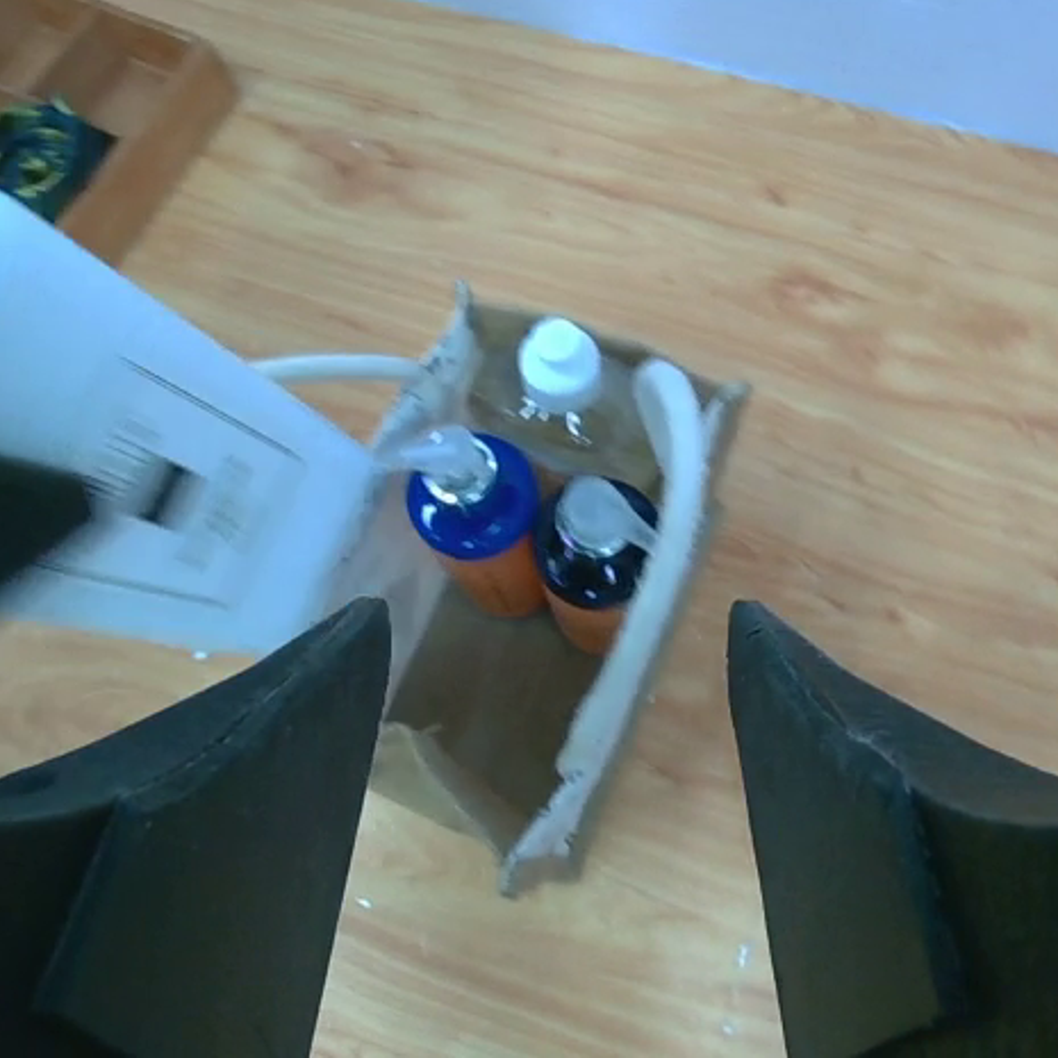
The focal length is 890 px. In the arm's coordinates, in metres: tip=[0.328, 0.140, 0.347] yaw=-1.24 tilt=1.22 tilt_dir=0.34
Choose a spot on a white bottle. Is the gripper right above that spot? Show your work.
White bottle: at (78, 444)
Spot straight below the gripper: (588, 726)
Gap right in the picture ~ -0.102 m
Gap up in the picture ~ 0.044 m
Picture right, in the arm's axes = (cos(yaw), sin(yaw)) = (cos(-1.24), sin(-1.24)) = (0.325, -0.946)
Picture up, in the arm's axes = (-sin(yaw), cos(yaw)) = (0.946, 0.325)
Move = gap right * picture right + gap up * picture up = -0.102 * (0.325, -0.946) + 0.044 * (0.946, 0.325) = (0.008, 0.111) m
Goal = tip + move = (0.328, 0.140) + (0.008, 0.111) = (0.336, 0.251) m
Distance to move = sqrt(0.008**2 + 0.111**2) = 0.111 m
Lined up (within 0.02 m)? 0.111 >= 0.02, so no
